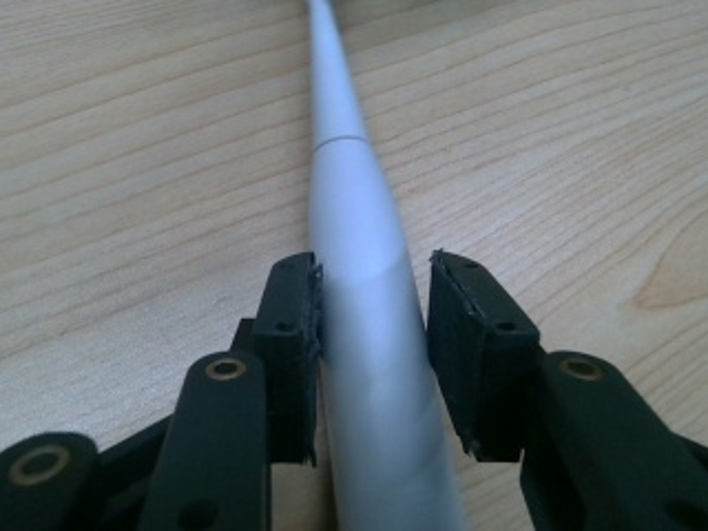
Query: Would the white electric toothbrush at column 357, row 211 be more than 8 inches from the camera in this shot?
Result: no
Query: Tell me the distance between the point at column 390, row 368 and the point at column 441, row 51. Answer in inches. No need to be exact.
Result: 5
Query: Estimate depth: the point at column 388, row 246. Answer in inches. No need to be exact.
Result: 4
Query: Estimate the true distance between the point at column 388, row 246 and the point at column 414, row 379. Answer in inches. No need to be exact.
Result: 1
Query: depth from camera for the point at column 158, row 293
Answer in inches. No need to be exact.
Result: 5
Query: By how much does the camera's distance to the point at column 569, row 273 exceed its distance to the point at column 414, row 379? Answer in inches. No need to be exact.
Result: 2
